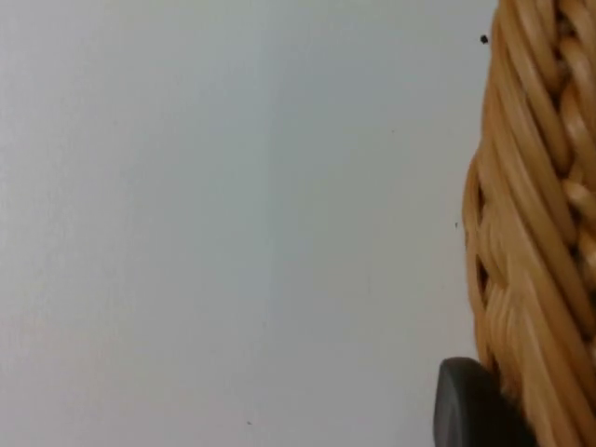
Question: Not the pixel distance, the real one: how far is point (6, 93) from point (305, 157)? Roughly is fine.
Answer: 75 mm

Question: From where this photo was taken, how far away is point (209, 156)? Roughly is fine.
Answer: 147 mm

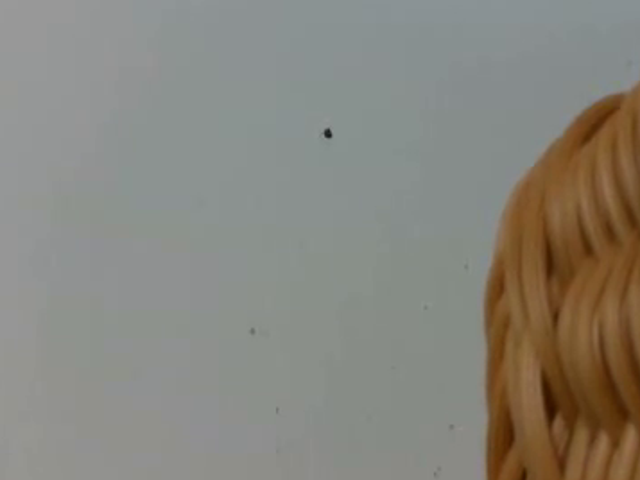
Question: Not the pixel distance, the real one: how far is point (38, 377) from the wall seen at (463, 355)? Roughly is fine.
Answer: 100 mm

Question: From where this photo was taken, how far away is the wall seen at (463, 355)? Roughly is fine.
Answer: 260 mm

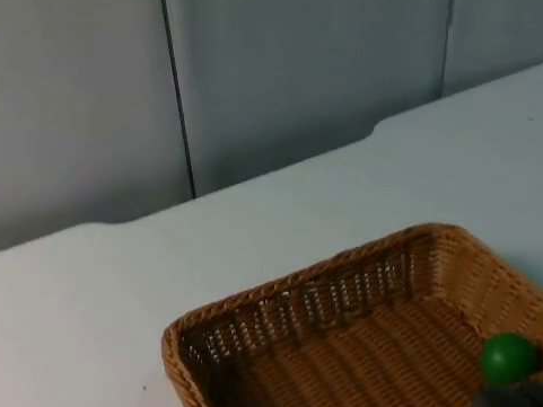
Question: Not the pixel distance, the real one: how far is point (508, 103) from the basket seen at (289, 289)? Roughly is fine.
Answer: 529 mm

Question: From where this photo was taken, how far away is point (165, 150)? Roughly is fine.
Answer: 845 mm

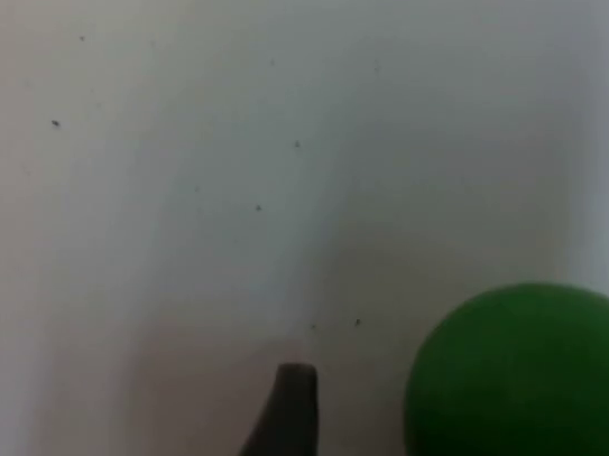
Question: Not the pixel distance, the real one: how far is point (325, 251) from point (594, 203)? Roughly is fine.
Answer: 50 mm

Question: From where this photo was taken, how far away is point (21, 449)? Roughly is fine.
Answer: 133 mm

